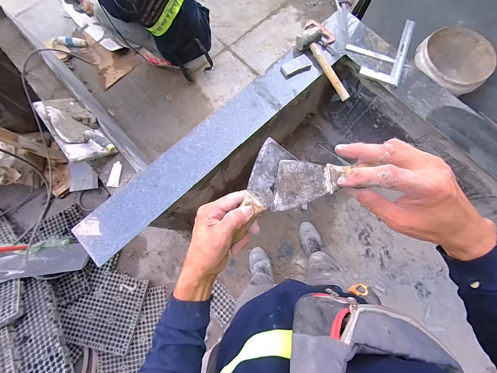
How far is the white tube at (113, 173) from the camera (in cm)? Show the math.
Edge pixels: (119, 161), (110, 187)
True span ≈ 11.0 cm
Span in pixels = √((119 - 110)² + (187 - 161)²) = 28 px
Focal length ≈ 230 px
Distance from the camera = focal length · true span / span in pixels = 230 · 11.0 / 28 = 90.4 cm
